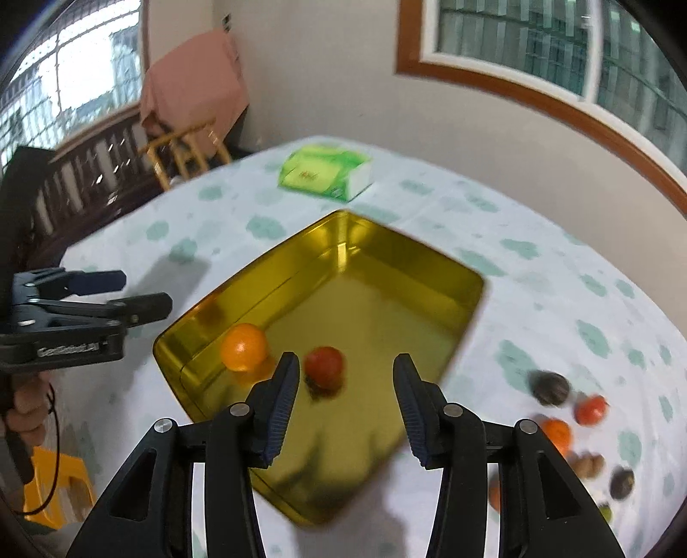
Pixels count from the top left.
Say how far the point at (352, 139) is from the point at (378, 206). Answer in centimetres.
104.8
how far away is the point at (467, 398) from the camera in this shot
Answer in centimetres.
18.8
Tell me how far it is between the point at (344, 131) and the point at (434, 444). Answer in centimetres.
144.9
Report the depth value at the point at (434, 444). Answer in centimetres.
6.5
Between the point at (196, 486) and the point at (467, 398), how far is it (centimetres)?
22.5
